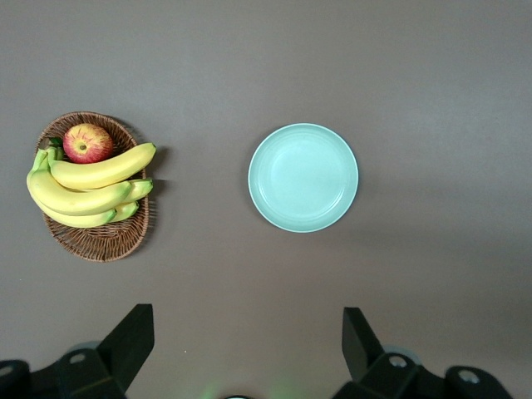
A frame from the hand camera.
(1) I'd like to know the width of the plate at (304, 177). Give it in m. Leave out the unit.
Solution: 0.200
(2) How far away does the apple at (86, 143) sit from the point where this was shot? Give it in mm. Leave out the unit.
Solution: 531
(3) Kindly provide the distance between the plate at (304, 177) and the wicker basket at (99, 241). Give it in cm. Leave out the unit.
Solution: 42.0
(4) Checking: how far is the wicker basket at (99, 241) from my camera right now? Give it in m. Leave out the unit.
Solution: 0.631
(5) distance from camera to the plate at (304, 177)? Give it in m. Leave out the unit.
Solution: 0.599
